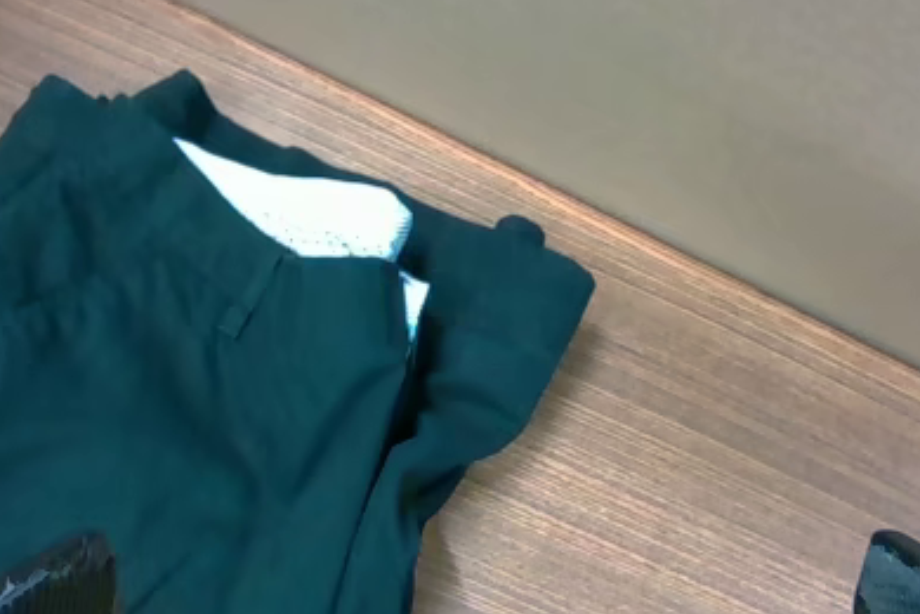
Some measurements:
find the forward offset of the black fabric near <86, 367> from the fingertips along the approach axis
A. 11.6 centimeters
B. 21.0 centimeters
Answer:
B
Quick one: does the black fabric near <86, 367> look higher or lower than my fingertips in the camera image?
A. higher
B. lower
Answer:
A
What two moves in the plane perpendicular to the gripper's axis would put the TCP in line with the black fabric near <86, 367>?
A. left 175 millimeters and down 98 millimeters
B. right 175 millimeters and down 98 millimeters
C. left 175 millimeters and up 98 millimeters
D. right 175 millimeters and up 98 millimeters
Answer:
A
